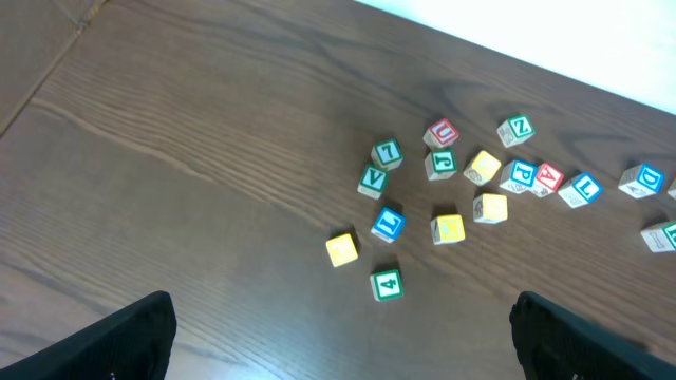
In camera coordinates, the yellow cube at pixel (x=341, y=247) has a depth of 40.2 cm.
From the yellow block at pixel (x=487, y=164) to the yellow cube at pixel (x=341, y=247) it is 21.5 cm.
The width across the yellow cube at pixel (x=341, y=247) works out to 3.1 cm.
